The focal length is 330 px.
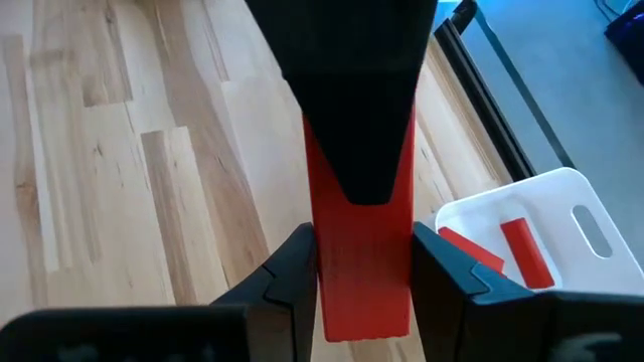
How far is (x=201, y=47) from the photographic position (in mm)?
379

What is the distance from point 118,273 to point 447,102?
1.393 ft

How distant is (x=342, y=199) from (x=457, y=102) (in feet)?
1.375

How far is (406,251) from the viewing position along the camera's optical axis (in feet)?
0.309

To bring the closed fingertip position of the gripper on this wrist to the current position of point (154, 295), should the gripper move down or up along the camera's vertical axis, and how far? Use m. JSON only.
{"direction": "down", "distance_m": 0.078}

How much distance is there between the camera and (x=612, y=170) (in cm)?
180.4

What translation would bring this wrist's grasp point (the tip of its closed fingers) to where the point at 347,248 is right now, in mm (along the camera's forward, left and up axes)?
(-18, 5, 0)

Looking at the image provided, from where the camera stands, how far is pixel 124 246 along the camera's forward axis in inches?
11.19

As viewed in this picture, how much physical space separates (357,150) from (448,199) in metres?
0.344

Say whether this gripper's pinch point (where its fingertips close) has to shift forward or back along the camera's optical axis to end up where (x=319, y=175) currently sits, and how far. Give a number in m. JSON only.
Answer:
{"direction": "back", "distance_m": 0.025}

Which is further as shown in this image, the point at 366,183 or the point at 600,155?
the point at 600,155

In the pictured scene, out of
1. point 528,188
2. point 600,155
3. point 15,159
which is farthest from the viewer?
point 600,155

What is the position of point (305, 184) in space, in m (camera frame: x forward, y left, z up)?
(0.348, 0.024, -0.002)

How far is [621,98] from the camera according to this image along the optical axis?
80.89 inches

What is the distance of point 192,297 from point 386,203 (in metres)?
0.255

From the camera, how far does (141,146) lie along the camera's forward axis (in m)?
0.320

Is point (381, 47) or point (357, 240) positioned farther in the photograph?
point (357, 240)

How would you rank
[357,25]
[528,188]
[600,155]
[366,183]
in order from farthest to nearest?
[600,155], [528,188], [366,183], [357,25]

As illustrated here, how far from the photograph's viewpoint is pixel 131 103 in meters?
0.333

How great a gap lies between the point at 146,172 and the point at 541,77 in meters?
2.263

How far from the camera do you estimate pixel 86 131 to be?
312 millimetres

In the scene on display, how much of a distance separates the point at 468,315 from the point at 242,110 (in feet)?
1.117

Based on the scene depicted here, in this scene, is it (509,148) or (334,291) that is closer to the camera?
(334,291)

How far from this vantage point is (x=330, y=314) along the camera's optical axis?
0.321 feet

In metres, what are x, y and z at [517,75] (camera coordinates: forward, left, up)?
(1.881, -1.102, 0.618)

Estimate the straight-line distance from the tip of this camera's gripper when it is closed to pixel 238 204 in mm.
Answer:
235

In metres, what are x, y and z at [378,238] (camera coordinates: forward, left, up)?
(0.091, -0.014, -0.016)
